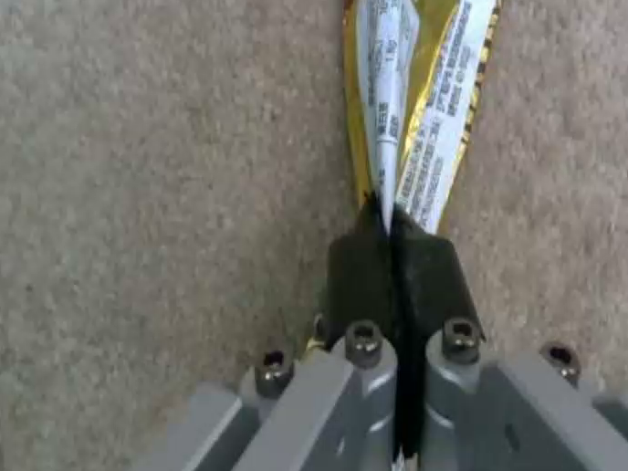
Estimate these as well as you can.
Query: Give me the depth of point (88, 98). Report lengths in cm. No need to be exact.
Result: Around 13 centimetres.
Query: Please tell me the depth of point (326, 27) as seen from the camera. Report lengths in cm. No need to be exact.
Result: I'd say 14 centimetres.
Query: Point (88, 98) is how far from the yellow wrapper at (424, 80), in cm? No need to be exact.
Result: Roughly 10 centimetres.
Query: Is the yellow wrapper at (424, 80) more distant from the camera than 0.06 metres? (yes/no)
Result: yes
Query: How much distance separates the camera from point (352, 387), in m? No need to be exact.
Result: Looks like 0.08 metres.
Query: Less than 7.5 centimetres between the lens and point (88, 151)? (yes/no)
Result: no
